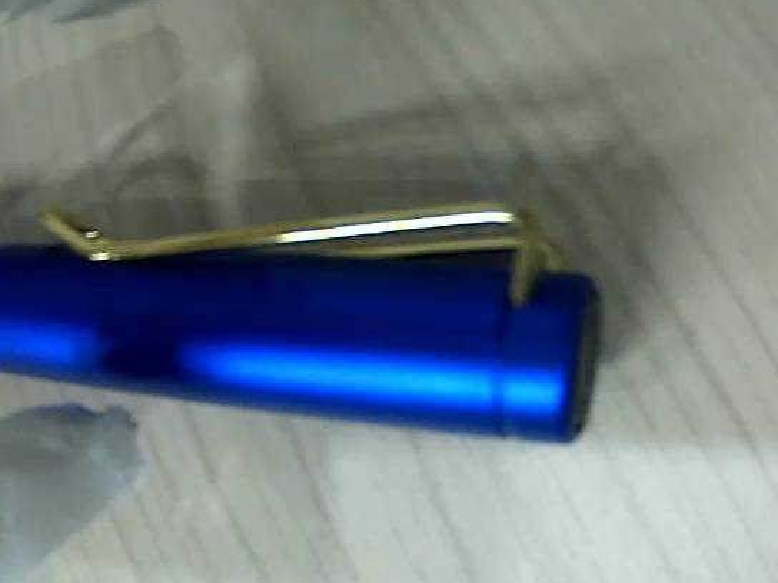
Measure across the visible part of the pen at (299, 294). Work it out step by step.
Physical size ≈ 1.4 cm
Edge pixels: (288, 409), (307, 222)
Size in pixels = √((307 - 288)² + (409 - 222)²) = 188 px
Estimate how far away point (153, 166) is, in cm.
7.3
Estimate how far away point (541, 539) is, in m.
0.066
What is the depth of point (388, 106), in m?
0.066
